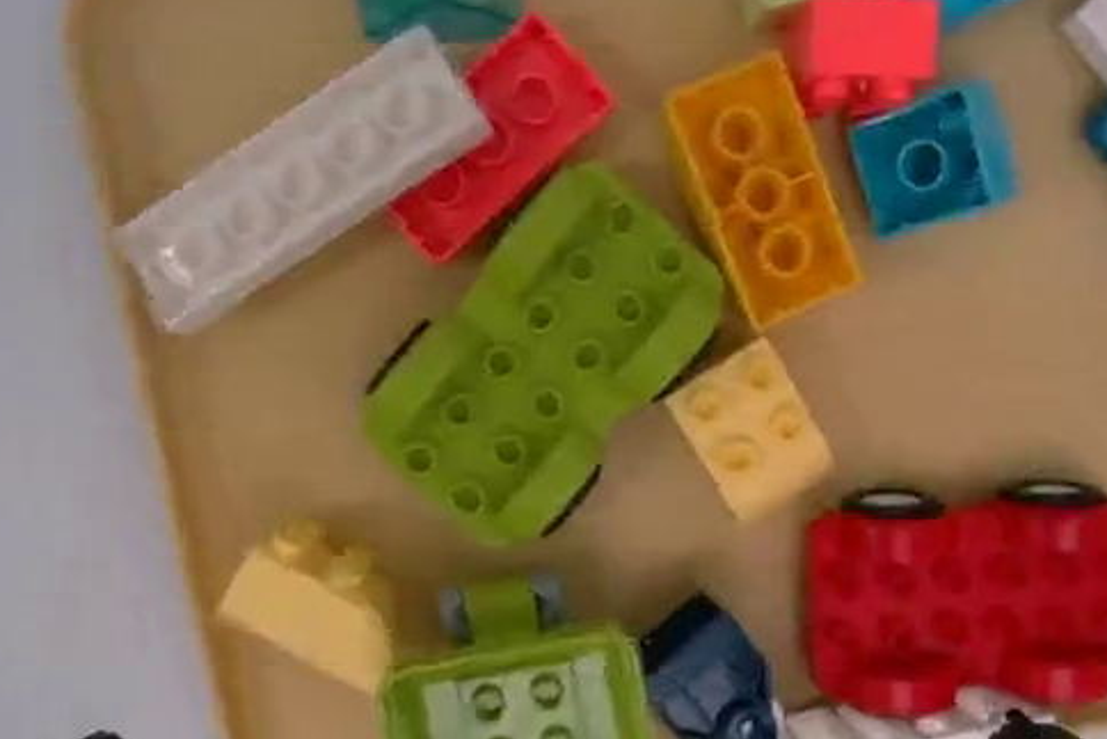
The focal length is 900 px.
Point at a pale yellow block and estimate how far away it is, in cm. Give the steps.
Position in the image: (744, 417)
Edge pixels: (713, 366), (793, 495)
Size in the image = √((793 - 713)² + (495 - 366)²) = 152 px
Physical size ≈ 4.2 cm
Distance = focal length × physical size / size in the image = 900 × 4.2 / 152 = 24.9 cm
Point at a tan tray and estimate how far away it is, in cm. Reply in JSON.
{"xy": [1034, 332], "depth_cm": 26.4}
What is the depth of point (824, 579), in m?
0.244
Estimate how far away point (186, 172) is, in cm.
24.0
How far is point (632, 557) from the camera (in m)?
0.263
